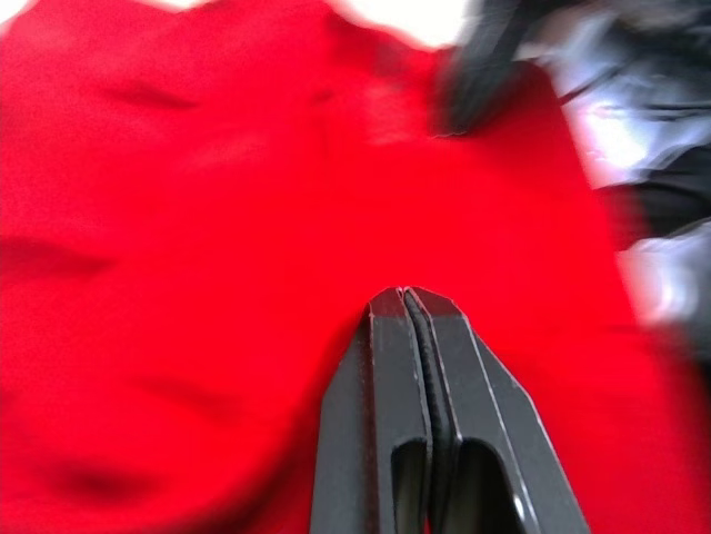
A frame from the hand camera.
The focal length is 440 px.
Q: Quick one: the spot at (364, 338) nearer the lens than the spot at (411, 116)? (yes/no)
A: yes
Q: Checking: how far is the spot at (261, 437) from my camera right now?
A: 7.7 centimetres
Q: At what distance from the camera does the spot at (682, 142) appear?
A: 18.6 centimetres
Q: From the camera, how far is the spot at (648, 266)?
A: 13.5 centimetres
